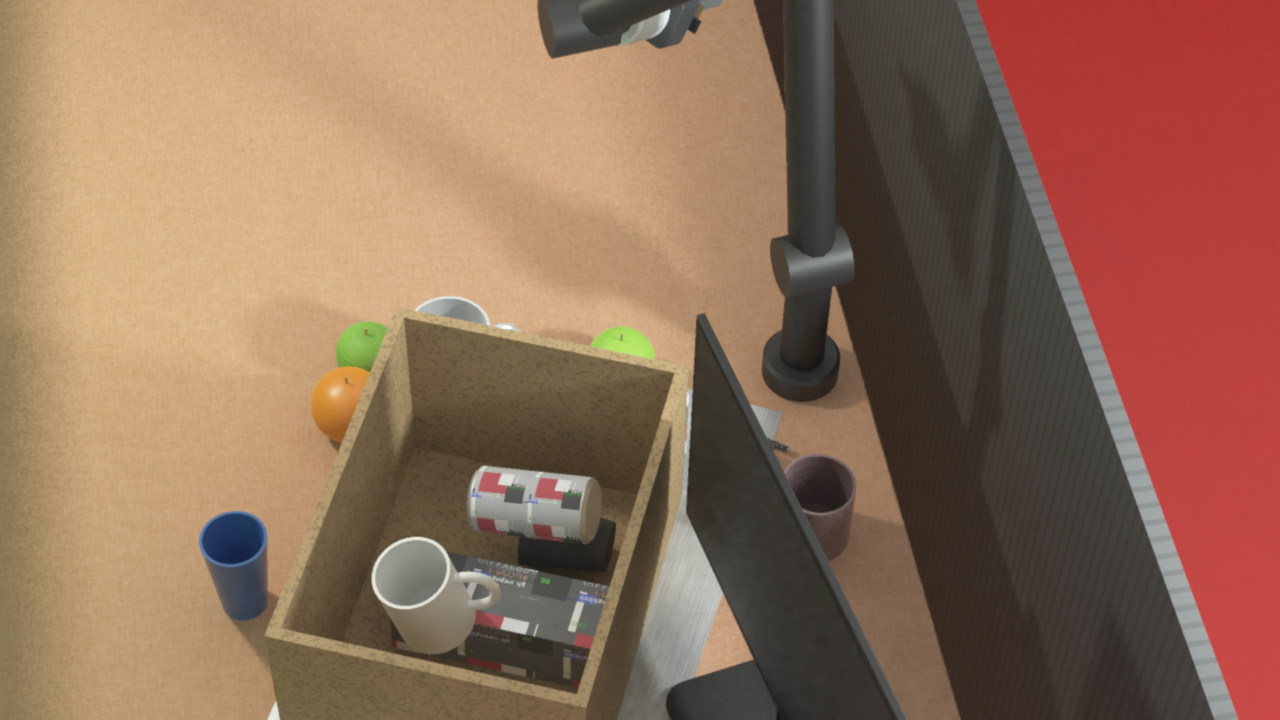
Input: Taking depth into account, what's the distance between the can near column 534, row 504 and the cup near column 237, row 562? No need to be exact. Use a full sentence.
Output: From the can near column 534, row 504 to the cup near column 237, row 562 it is 32 cm.
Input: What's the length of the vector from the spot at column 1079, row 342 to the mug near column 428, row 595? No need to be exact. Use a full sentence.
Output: Measured in 3D, the distance from the spot at column 1079, row 342 to the mug near column 428, row 595 is 67 cm.
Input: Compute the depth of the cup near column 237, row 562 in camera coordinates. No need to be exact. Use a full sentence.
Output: The scene depth at the cup near column 237, row 562 is 255 cm.
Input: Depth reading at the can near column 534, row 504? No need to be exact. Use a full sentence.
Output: Measured from the camera, the can near column 534, row 504 is 248 cm away.
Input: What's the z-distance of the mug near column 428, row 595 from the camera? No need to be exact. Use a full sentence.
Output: From the viewpoint of this photo, the mug near column 428, row 595 is 247 cm away.
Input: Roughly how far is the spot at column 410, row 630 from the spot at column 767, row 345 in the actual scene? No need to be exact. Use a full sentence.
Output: The spot at column 410, row 630 and the spot at column 767, row 345 sit about 56 cm from each other.
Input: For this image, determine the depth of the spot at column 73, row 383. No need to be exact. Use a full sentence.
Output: Along the camera's viewing axis, the spot at column 73, row 383 is 274 cm out.
